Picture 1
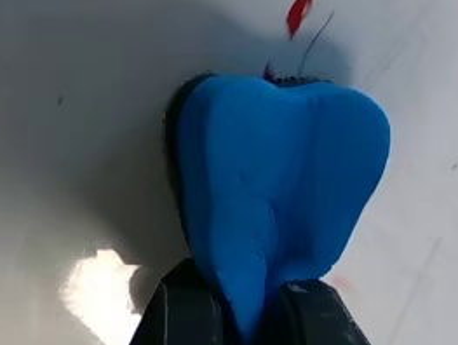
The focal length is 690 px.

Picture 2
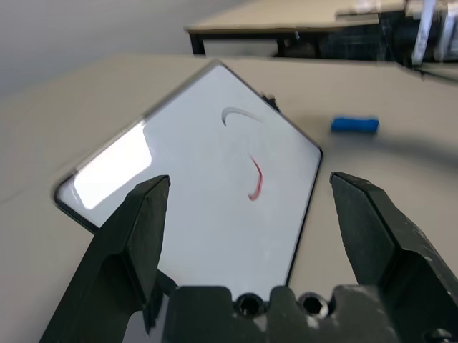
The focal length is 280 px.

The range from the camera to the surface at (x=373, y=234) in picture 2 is 9.4 cm.
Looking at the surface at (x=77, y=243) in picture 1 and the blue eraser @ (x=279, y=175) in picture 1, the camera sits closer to the blue eraser @ (x=279, y=175) in picture 1.
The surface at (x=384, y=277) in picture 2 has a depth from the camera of 8.7 cm.
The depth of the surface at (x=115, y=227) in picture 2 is 8.8 cm.
